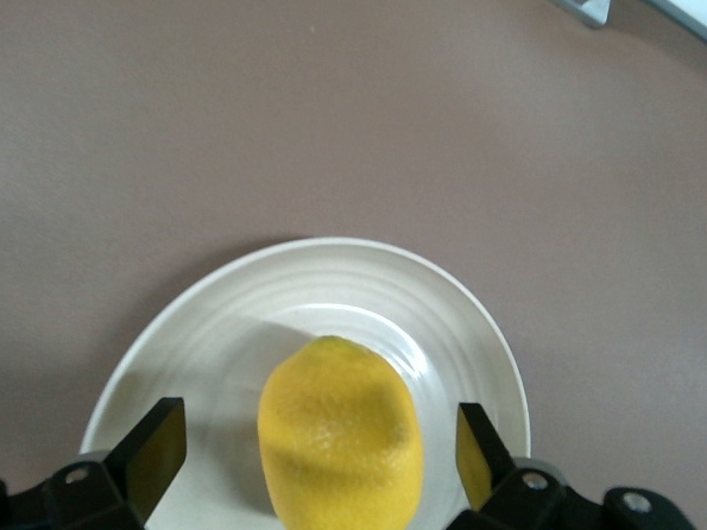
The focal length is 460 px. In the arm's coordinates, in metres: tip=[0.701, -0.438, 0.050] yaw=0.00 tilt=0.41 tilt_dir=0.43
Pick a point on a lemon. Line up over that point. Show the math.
Lemon: at (338, 422)
Where the gripper would land: (321, 424)
Gap right in the image ≈ 0.000 m
Gap up in the image ≈ 0.005 m
Image right, in the arm's axes = (cos(yaw), sin(yaw)) = (cos(0.00), sin(0.00)) = (1.000, 0.000)
Image up, in the arm's axes = (-sin(yaw), cos(yaw)) = (0.000, 1.000)
Move = gap right * image right + gap up * image up = 0.000 * (1.000, 0.000) + 0.005 * (0.000, 1.000) = (0.000, 0.005) m
Goal = tip + move = (0.701, -0.438) + (0.000, 0.005) = (0.701, -0.433) m
Length of the move = sqrt(0.000^2 + 0.005^2) = 0.005 m
Lined up before the move (within 0.02 m)? 0.005 < 0.02, so yes
